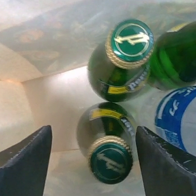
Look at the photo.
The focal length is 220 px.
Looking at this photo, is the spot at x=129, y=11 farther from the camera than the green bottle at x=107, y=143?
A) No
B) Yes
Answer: B
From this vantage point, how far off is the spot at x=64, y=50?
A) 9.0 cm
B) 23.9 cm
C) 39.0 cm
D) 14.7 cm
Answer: B
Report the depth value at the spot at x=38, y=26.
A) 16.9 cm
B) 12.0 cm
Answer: A
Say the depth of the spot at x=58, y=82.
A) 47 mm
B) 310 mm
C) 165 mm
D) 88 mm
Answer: B
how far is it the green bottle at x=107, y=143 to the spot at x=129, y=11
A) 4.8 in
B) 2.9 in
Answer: A
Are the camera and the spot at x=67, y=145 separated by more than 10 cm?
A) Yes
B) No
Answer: A
